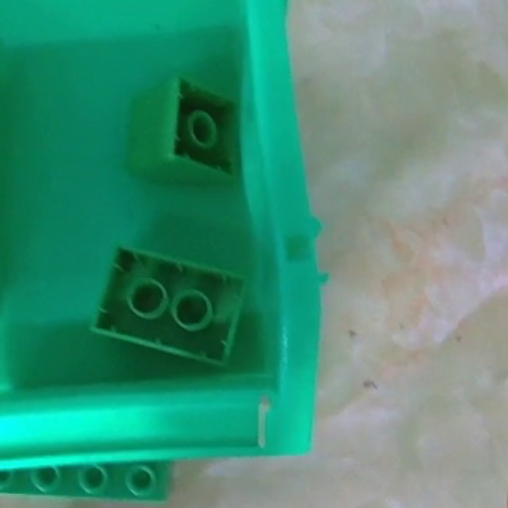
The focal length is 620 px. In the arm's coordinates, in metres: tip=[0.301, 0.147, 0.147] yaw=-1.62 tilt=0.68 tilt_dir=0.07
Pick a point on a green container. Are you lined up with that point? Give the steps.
Green container: pixel (126, 421)
Where the gripper would land if it went straight down: (250, 436)
Gap right in the image ≈ -0.037 m
Gap up in the image ≈ 0.006 m
Image right, in the arm's axes = (cos(yaw), sin(yaw)) = (cos(-1.62), sin(-1.62)) = (-0.049, -0.999)
Image up, in the arm's axes = (-sin(yaw), cos(yaw)) = (0.999, -0.049)
Move = gap right · image right + gap up · image up = -0.037 · (-0.049, -0.999) + 0.006 · (0.999, -0.049) = (0.008, 0.037) m
Target = tip + move = (0.301, 0.147) + (0.008, 0.037) = (0.309, 0.184) m
Length of the move = √(0.008² + 0.037²) = 0.038 m
Lined up (within 0.02 m)? 0.038 ≥ 0.02, so no
